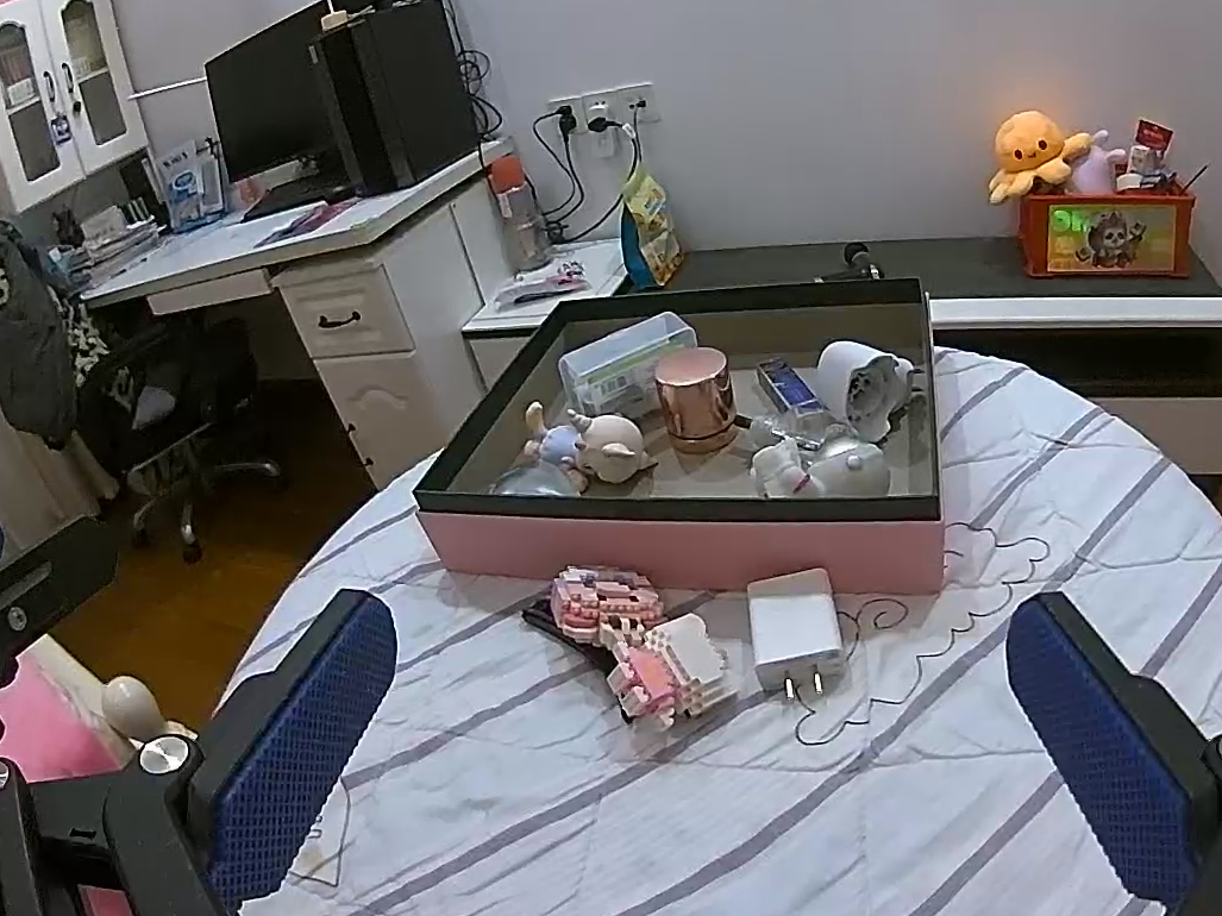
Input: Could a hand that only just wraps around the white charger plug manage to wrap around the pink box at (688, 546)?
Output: No
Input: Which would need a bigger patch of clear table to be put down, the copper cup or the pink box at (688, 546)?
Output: The pink box
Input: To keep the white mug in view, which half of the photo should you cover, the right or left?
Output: Left
